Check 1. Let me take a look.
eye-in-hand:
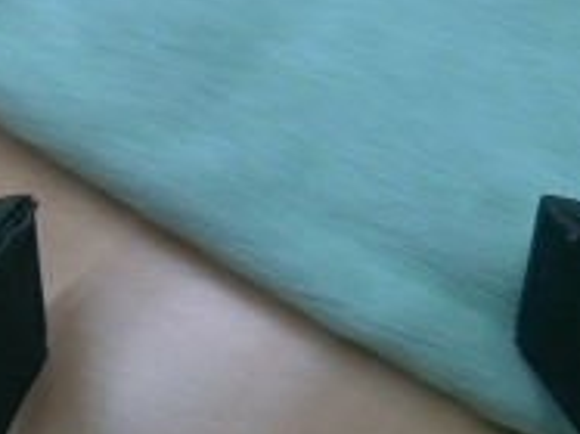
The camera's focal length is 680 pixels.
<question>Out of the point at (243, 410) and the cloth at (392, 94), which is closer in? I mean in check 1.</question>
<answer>The point at (243, 410).</answer>
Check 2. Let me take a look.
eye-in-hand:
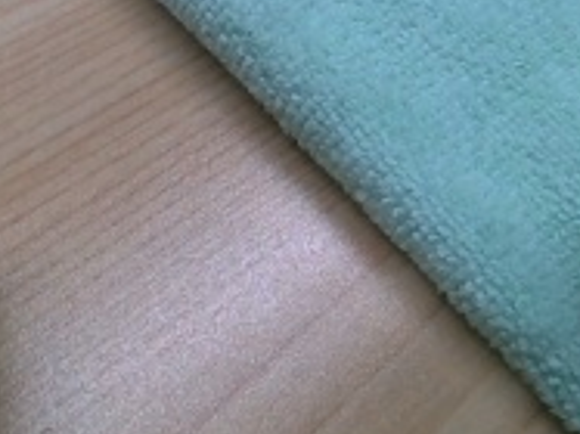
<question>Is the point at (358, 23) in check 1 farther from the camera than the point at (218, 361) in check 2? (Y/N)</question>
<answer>Y.</answer>
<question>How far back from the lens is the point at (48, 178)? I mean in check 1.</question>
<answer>4.7 inches.</answer>
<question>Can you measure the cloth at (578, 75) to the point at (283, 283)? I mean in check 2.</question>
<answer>2.2 inches.</answer>
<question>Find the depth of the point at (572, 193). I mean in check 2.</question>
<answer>3.9 inches.</answer>
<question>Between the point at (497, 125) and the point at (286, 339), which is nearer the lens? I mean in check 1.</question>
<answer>The point at (286, 339).</answer>
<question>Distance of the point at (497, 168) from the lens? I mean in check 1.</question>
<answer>4.7 inches.</answer>
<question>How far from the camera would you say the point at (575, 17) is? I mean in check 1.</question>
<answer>5.8 inches.</answer>
